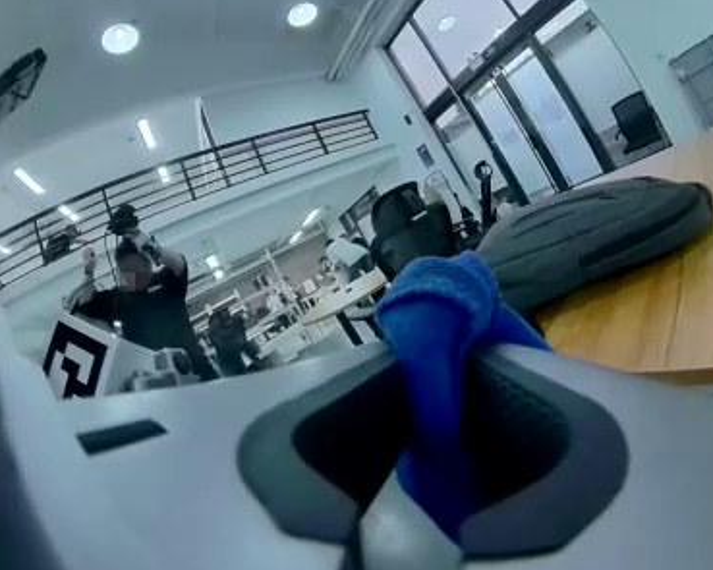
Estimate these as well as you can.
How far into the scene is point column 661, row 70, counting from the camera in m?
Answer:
1.43
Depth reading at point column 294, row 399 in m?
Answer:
0.08
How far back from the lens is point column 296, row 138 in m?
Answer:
5.34
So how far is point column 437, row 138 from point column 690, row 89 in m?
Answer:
4.35
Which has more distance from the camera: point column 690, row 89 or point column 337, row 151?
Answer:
point column 337, row 151
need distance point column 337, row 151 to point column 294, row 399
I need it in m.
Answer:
5.87
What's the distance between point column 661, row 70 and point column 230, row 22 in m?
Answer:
6.88
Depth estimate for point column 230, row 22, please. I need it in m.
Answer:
3.99
